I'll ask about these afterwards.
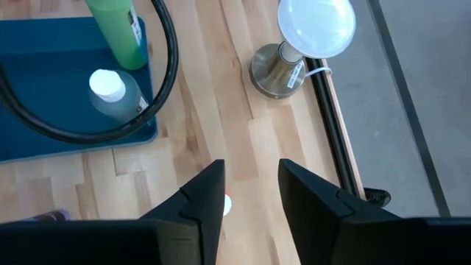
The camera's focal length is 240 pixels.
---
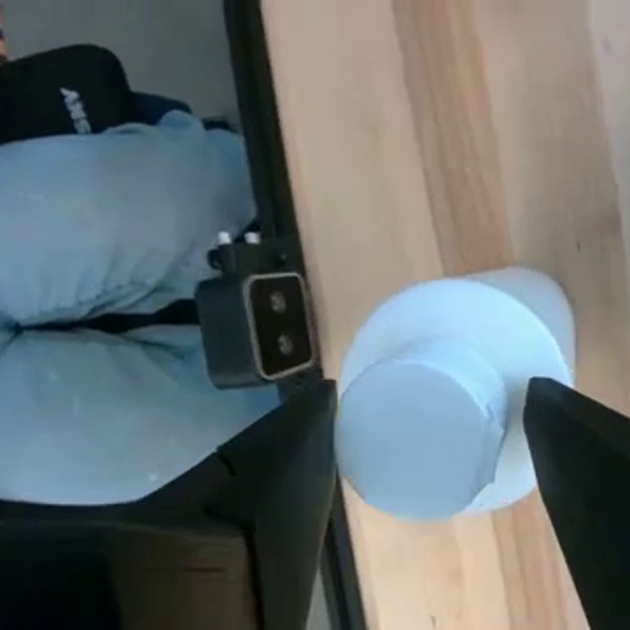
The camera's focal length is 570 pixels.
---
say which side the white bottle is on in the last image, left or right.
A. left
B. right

B

